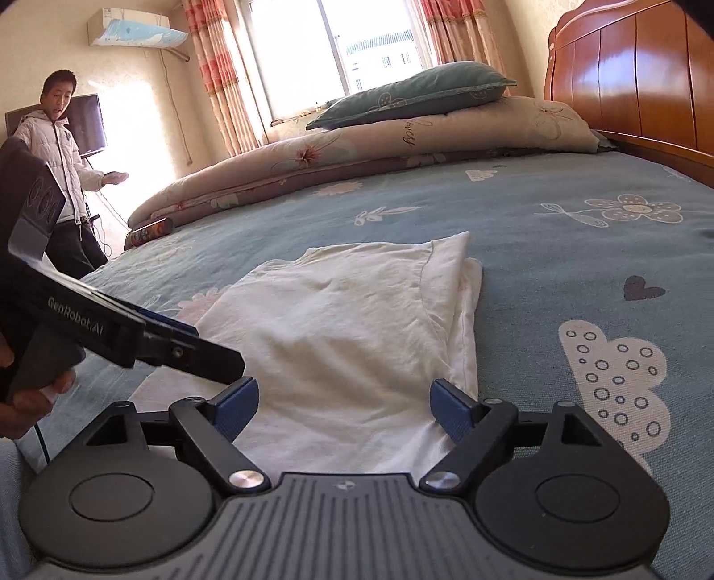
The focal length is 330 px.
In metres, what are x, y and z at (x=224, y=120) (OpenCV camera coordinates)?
(-1.034, -1.587, 2.385)

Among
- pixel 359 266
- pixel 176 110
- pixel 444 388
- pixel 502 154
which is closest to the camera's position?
pixel 444 388

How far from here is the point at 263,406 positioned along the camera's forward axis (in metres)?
0.189

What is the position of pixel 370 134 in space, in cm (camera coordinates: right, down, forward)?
(7.5, -51.1, 89.6)

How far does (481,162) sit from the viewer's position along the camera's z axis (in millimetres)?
785

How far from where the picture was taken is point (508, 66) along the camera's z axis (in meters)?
1.691

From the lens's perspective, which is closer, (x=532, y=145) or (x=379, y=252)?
(x=379, y=252)

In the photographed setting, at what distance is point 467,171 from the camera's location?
26.18 inches

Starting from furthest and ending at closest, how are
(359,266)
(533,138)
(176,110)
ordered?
1. (176,110)
2. (533,138)
3. (359,266)

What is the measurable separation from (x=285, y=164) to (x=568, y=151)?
0.889 m

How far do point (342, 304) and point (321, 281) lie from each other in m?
0.054

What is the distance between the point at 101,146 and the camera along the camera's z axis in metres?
1.518

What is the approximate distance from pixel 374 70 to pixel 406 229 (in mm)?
2433

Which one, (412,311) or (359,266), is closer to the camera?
(412,311)

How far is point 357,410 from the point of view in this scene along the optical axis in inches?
6.61

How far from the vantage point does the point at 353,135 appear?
0.915 m

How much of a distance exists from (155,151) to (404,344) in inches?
104.69

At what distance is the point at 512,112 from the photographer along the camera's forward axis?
29.95 inches

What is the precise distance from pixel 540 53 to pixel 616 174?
5.543 feet

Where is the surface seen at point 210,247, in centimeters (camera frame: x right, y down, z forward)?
(-27.8, -12.1, 64.2)

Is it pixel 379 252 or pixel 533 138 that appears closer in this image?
pixel 379 252

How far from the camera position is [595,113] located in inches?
29.92

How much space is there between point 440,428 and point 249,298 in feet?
0.680
